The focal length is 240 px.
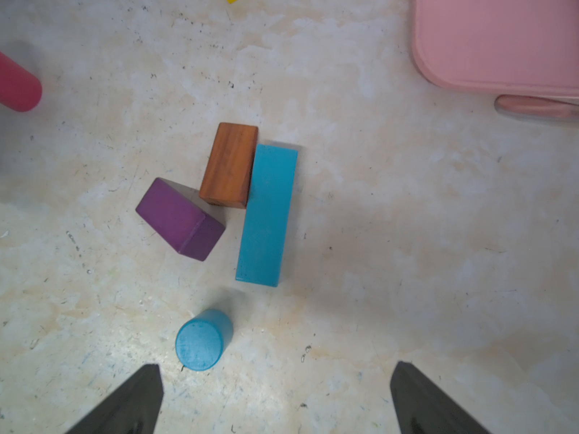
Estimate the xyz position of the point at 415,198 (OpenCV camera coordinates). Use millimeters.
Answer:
(92, -12, 184)

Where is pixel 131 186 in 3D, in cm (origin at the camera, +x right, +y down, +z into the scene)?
(-11.9, -2.1, 17.9)

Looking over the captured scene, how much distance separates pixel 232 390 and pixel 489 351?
0.600 ft

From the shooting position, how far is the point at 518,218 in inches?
7.27

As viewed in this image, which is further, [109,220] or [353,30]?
[353,30]

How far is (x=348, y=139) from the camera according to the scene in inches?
7.40

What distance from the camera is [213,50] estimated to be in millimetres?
193

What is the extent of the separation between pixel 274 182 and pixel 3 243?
8.12 inches

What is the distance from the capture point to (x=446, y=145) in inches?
7.46

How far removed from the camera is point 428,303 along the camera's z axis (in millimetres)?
175

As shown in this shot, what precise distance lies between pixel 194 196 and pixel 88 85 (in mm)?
117

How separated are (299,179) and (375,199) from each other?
0.057 metres

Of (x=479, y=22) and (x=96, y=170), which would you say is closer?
(x=96, y=170)

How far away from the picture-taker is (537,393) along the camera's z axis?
0.171 m

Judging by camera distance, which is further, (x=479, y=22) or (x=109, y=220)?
(x=479, y=22)

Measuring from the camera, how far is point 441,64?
195mm

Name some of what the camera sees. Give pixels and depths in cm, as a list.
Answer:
- teal bar (266,215): 16.6 cm
- blue cylinder (203,339): 14.0 cm

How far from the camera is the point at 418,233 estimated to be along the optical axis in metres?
0.181
